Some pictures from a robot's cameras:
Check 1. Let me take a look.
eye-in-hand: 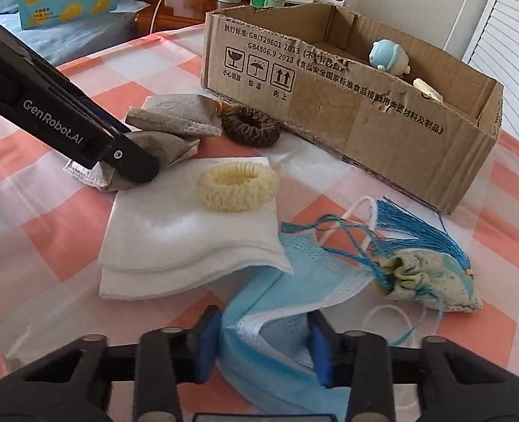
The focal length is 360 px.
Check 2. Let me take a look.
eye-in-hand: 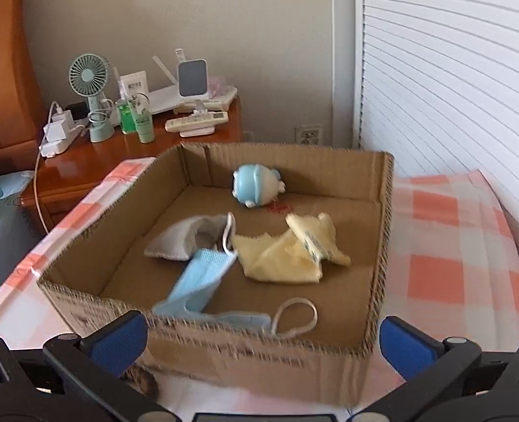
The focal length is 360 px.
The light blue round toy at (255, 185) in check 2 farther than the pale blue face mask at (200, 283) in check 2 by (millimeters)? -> 101 mm.
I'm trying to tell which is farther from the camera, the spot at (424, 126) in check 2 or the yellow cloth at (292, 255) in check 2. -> The spot at (424, 126) in check 2.
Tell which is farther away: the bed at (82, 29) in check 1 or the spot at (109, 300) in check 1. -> It would be the bed at (82, 29) in check 1.
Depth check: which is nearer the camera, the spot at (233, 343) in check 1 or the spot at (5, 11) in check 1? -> The closer one is the spot at (233, 343) in check 1.
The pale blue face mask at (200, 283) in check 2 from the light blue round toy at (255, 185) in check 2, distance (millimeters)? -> Estimated: 137 mm.
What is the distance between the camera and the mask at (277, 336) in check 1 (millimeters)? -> It's roughly 116 mm from the lens.
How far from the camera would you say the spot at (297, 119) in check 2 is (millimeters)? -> Estimated at 1046 mm.
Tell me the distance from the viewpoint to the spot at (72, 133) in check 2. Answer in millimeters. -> Its depth is about 796 mm.
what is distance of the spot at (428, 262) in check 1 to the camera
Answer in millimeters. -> Close to 184 mm.
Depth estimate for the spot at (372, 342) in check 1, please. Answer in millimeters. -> Roughly 86 mm from the viewpoint.
